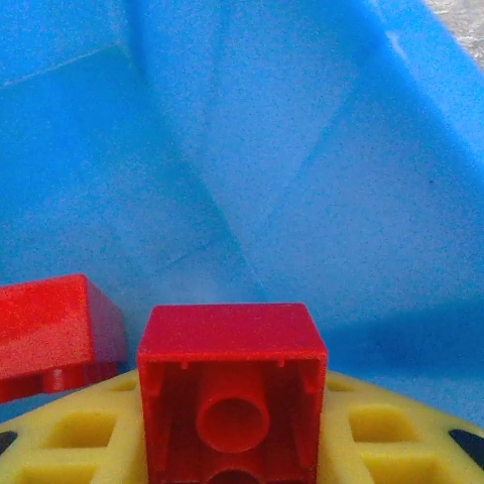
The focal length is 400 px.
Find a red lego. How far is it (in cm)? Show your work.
Pixel: (233, 373)
Opposite edges: (142, 393), (323, 393)
Size in the image = 323 - 142 = 181 px
Physical size ≈ 2.8 cm
Depth = focal length · physical size / size in the image = 400 · 2.8 / 181 = 6.2 cm
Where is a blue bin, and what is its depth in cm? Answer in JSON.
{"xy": [318, 153], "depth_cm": 8.1}
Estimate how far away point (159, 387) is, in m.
0.06
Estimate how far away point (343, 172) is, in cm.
7.6
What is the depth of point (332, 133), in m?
0.07
